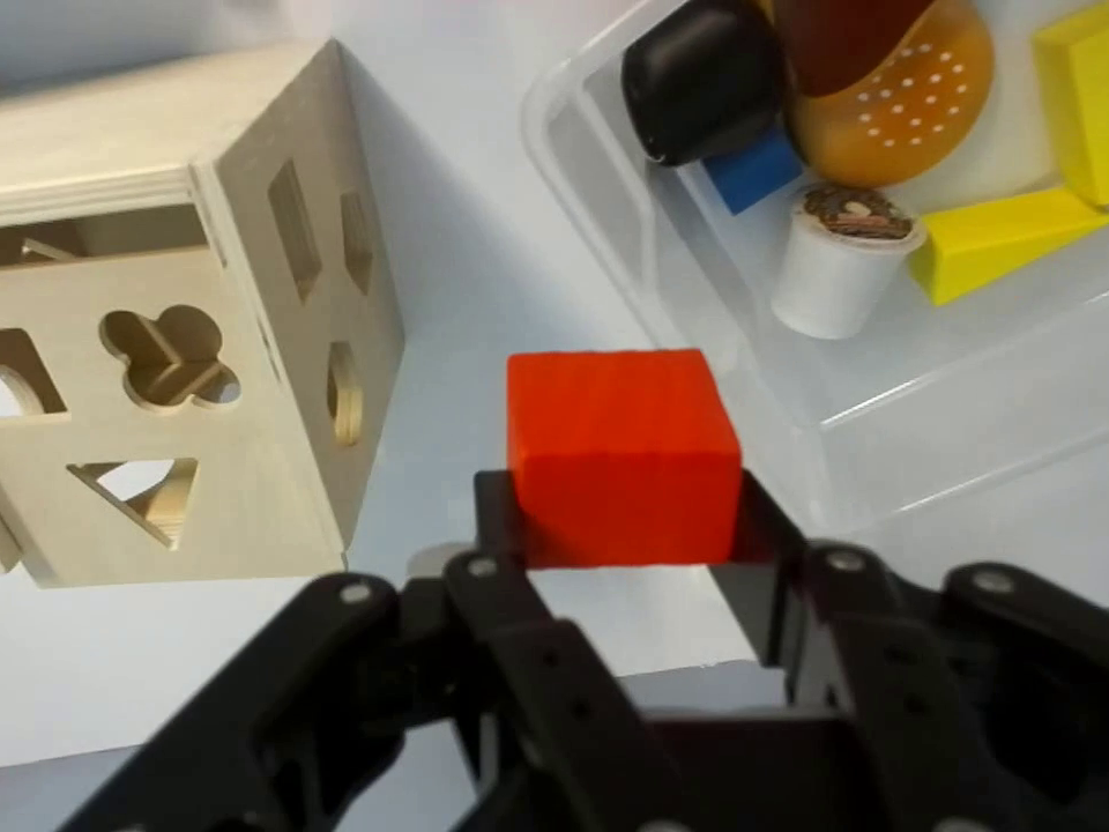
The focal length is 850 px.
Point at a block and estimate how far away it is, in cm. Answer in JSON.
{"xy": [622, 440], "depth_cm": 14.9}
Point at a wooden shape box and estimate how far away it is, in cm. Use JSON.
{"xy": [143, 198], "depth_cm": 21.8}
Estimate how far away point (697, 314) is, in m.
0.386
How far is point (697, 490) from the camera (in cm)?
14.9
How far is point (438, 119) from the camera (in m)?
0.342
